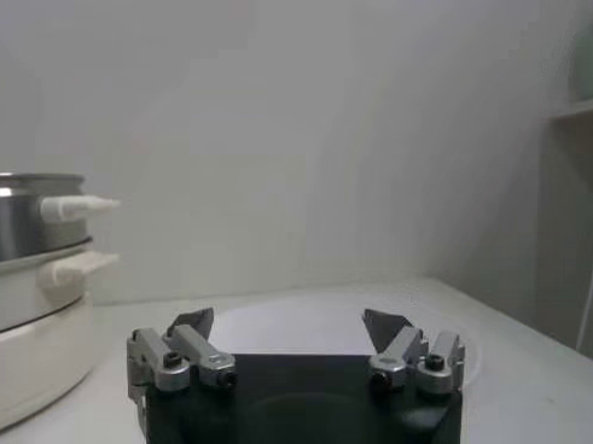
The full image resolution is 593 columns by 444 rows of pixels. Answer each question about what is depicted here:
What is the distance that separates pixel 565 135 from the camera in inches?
30.66

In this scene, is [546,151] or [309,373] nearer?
[309,373]

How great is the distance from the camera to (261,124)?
70.5 cm

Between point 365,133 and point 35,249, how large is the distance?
0.56 m

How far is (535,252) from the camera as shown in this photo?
799 millimetres

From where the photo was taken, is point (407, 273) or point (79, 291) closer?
point (79, 291)

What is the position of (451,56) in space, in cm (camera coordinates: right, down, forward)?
(27.8, -30.1, 73.3)

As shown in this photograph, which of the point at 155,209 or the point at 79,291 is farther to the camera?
the point at 155,209

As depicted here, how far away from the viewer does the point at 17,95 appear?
25.79 inches

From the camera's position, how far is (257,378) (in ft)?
0.49

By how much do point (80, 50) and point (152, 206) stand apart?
11.66 inches

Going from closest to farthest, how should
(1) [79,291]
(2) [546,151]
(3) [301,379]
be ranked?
1. (3) [301,379]
2. (1) [79,291]
3. (2) [546,151]

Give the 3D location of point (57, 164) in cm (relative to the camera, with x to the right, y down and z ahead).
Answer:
(-42.5, -10.2, 67.2)

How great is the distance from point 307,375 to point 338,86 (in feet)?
2.10

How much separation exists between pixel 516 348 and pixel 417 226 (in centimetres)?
35.5

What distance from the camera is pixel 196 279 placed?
71.9 centimetres

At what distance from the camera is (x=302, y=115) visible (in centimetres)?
71.2

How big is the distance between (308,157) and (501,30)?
42.0 centimetres

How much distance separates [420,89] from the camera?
0.73m

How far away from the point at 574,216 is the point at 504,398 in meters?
0.61

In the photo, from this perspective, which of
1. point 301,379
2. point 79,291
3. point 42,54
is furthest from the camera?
point 42,54

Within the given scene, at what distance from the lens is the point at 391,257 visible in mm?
762

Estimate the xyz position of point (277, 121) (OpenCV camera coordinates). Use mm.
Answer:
(-36, -180, 707)
